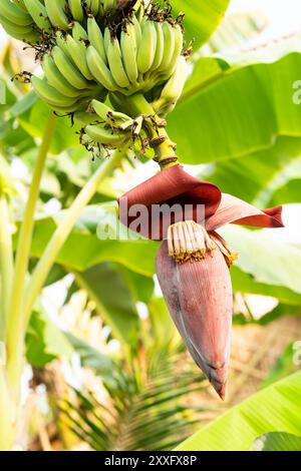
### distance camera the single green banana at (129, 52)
143.9 cm

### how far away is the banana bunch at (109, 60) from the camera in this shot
143.6 cm

